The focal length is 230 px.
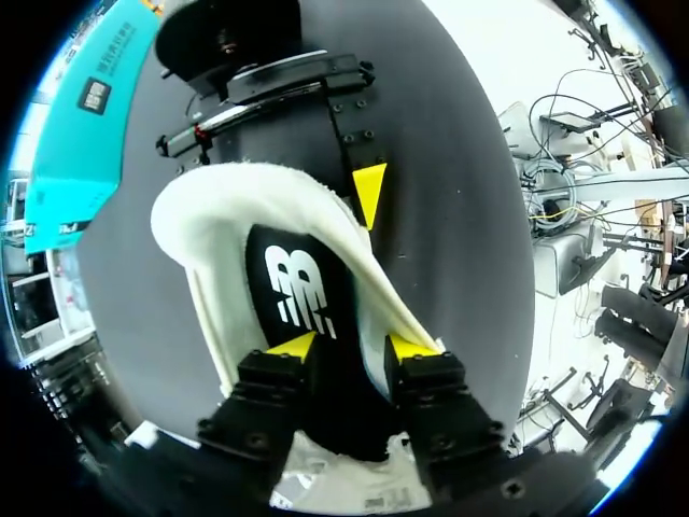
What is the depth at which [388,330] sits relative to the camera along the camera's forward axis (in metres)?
0.110

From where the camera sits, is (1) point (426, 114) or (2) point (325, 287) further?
(1) point (426, 114)

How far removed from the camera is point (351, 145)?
11.6cm

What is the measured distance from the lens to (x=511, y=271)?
0.156 meters

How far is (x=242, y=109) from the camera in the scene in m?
0.107

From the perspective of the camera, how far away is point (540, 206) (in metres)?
0.685

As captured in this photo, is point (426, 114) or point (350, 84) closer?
point (350, 84)

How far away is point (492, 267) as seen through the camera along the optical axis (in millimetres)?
156

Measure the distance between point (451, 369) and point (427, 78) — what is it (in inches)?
8.11

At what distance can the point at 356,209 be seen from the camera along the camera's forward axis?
136 millimetres

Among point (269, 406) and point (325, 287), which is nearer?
point (269, 406)

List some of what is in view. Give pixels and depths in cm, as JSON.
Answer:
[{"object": "black insole", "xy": [296, 291], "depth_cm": 12.2}]

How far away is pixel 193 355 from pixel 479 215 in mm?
301

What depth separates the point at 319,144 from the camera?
0.151 metres

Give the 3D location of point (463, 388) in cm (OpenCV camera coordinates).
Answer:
(4.4, 5.2, 6.8)

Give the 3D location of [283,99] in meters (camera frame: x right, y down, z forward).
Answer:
(-0.041, -0.097, 0.114)

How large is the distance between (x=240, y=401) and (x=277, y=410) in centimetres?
1.5

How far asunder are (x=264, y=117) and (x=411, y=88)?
0.397ft
